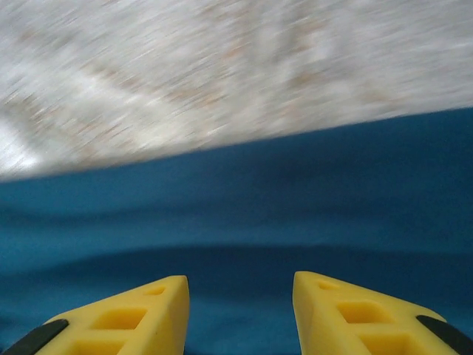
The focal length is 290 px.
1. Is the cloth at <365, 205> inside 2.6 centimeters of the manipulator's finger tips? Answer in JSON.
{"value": false}
